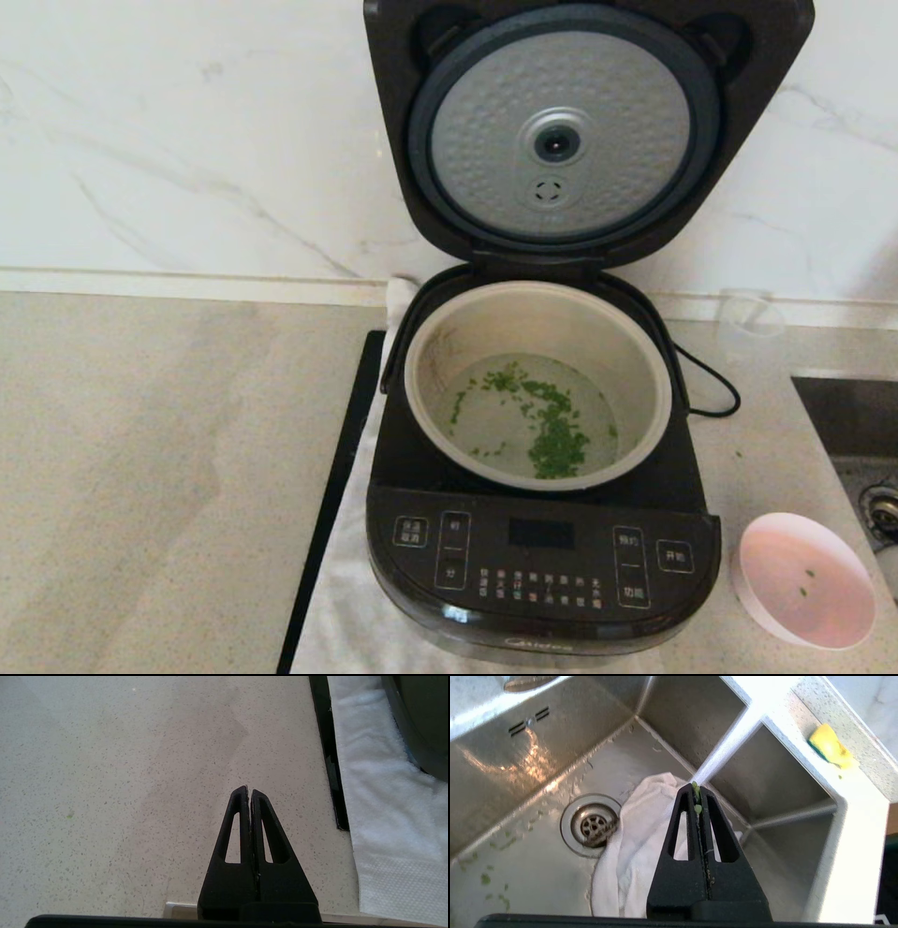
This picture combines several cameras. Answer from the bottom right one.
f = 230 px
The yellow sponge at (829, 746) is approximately 1.7 inches in width.
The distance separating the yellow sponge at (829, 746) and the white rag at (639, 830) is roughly 15.0 inches.
